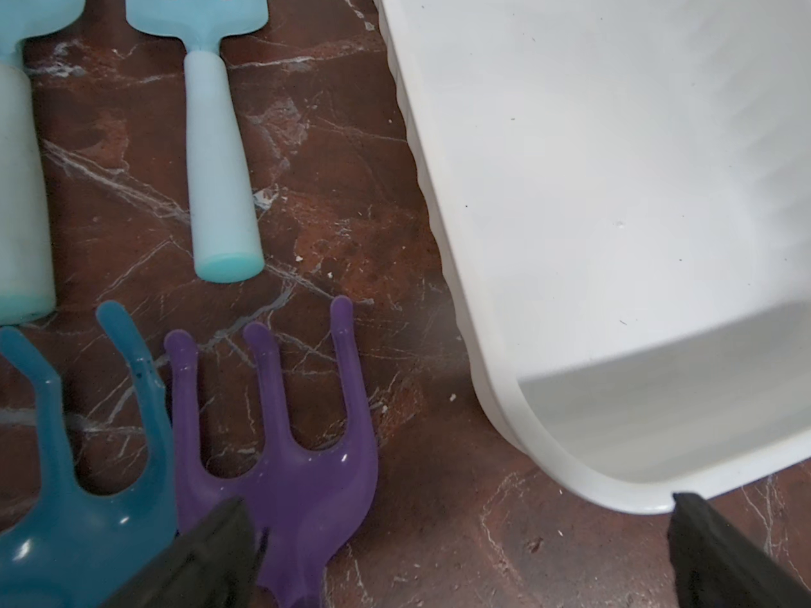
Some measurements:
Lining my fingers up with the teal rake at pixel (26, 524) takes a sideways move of 142 millimetres left.
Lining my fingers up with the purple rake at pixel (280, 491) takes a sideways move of 67 millimetres left.
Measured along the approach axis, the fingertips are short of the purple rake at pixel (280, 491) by 48 millimetres.
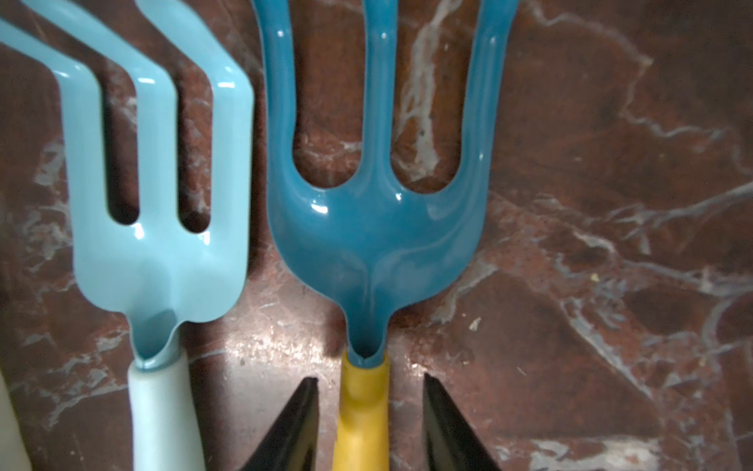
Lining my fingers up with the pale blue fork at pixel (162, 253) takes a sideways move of 76 millimetres left.
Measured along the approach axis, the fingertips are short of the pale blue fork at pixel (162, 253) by 21 millimetres.
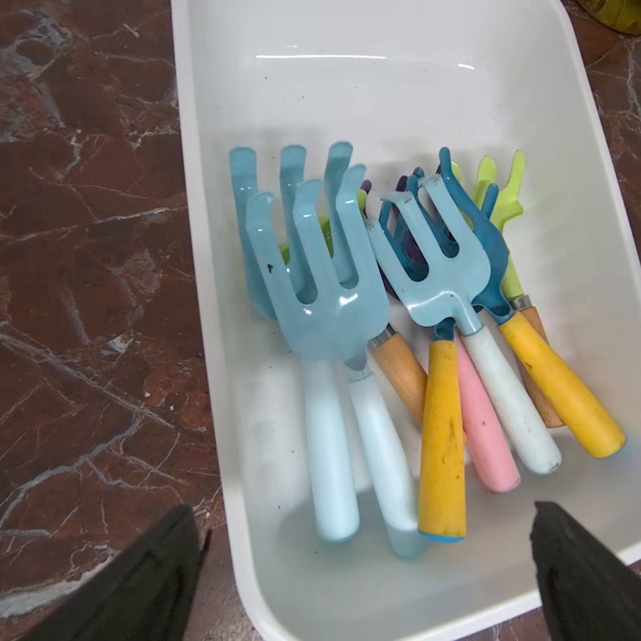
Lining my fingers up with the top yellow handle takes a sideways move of 45 millimetres right.
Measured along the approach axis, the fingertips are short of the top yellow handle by 94 millimetres.
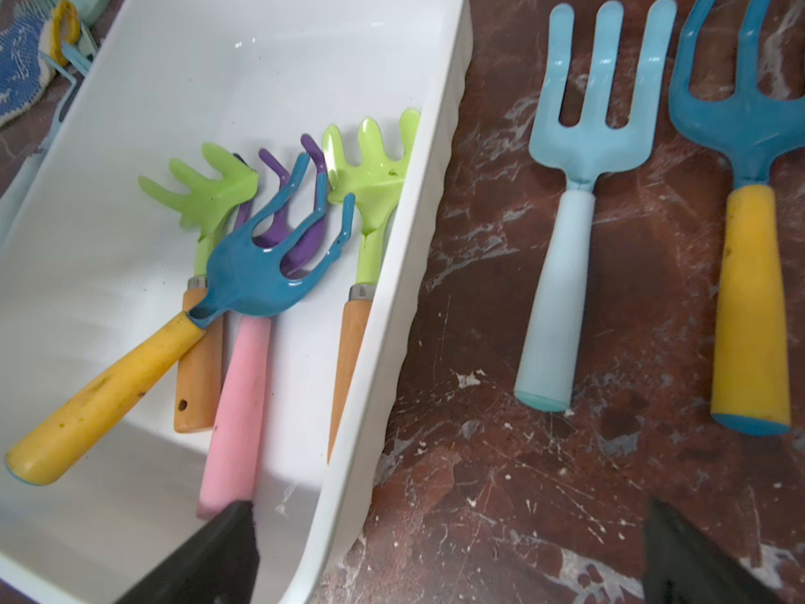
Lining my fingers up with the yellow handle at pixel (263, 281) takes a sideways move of 110 millimetres left.
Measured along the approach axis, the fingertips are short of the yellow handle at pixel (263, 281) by 148 millimetres.
